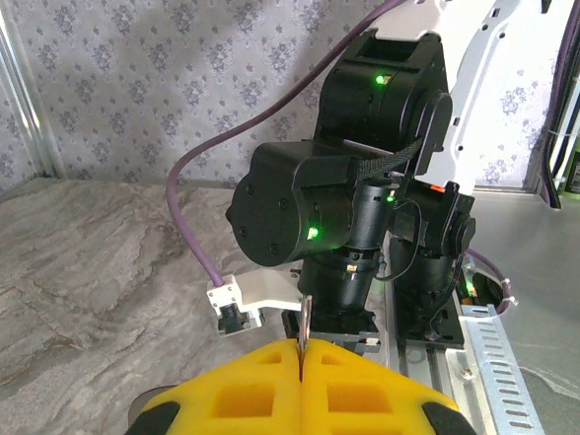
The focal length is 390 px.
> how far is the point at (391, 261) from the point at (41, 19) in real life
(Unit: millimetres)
773 millimetres.
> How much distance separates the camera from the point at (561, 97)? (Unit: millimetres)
620 millimetres.
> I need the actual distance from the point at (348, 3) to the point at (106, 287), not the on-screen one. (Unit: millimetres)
570 millimetres.
